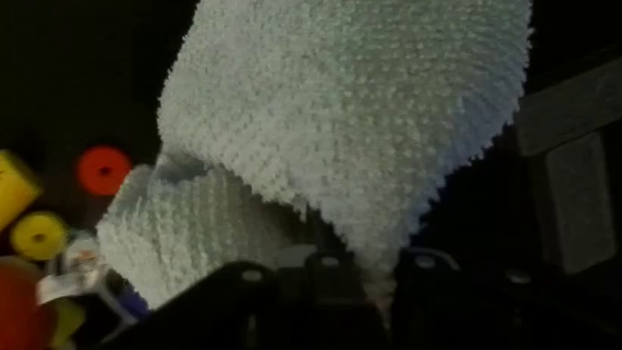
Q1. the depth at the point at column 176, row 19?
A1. Around 360 millimetres.

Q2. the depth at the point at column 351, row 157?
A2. Around 141 millimetres.

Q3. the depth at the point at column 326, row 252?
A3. Around 137 millimetres.

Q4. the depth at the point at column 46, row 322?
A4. Around 367 millimetres.

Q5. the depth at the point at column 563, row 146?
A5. Around 465 millimetres.

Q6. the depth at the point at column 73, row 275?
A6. Around 376 millimetres.

